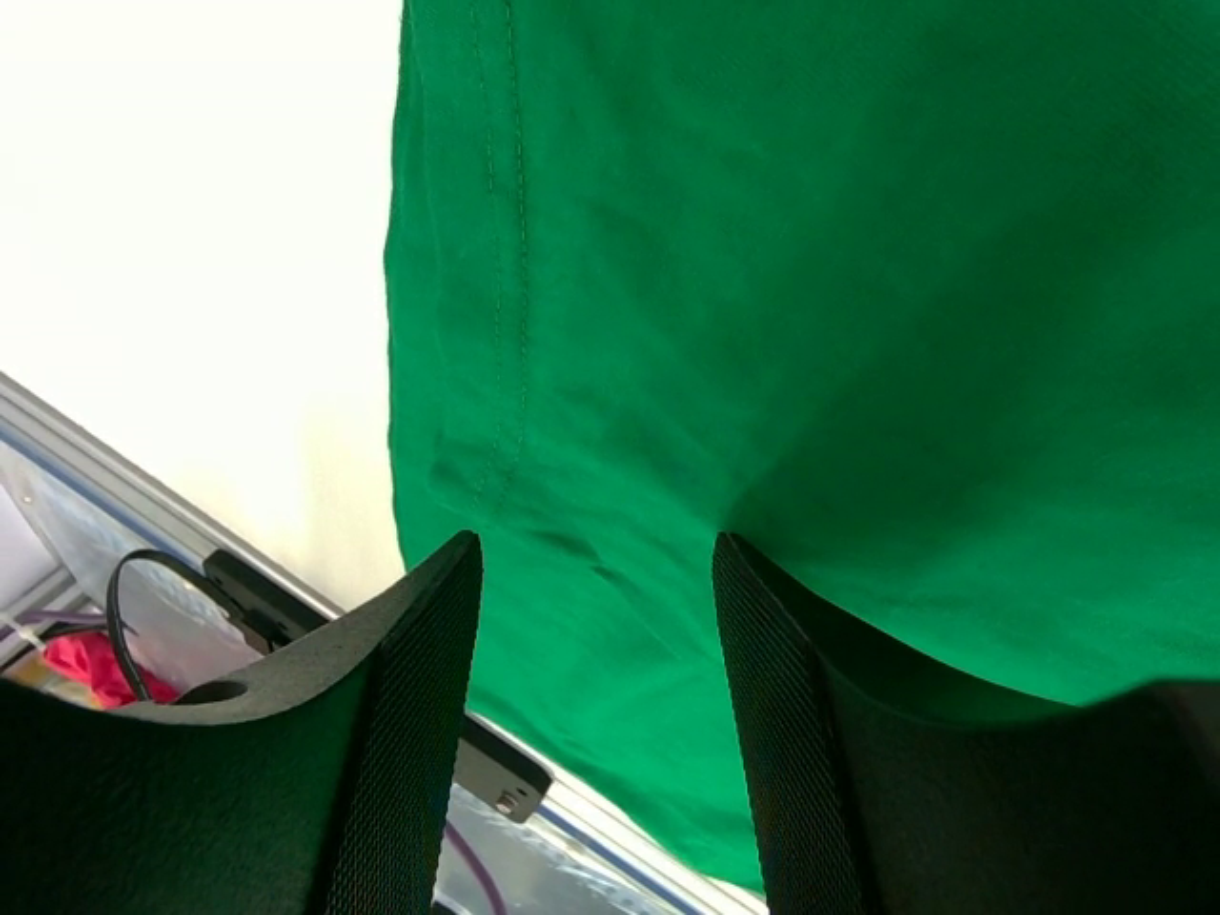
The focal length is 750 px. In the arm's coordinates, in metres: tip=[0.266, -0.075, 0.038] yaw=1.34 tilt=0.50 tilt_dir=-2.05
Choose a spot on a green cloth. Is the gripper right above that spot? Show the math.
Green cloth: at (841, 281)
Going straight down, the gripper lands at: (645, 480)
Gap right in the image ~ 0.031 m
Gap up in the image ~ 0.060 m
Image right, in the arm's axes = (cos(yaw), sin(yaw)) = (cos(1.34), sin(1.34)) = (0.229, 0.973)
Image up, in the arm's axes = (-sin(yaw), cos(yaw)) = (-0.973, 0.229)
Move = gap right * image right + gap up * image up = 0.031 * (0.229, 0.973) + 0.060 * (-0.973, 0.229) = (-0.051, 0.044) m
Target = tip + move = (0.266, -0.075) + (-0.051, 0.044) = (0.215, -0.031) m
Distance to move = sqrt((-0.051)**2 + 0.044**2) = 0.067 m
Lined up (within 0.02 m)? 0.067 >= 0.02, so no
